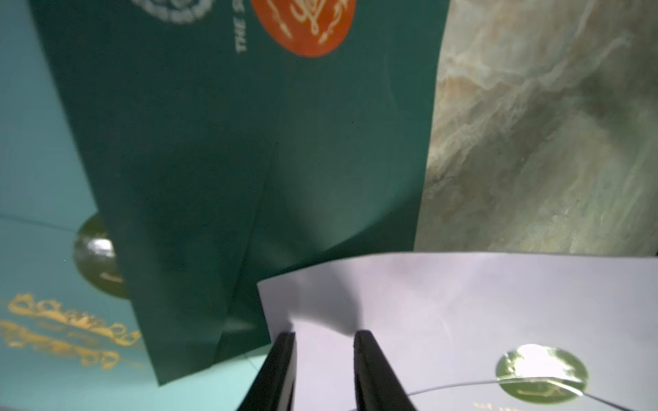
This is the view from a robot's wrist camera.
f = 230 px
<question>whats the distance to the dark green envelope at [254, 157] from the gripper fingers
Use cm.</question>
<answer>Approximately 7.3 cm.</answer>
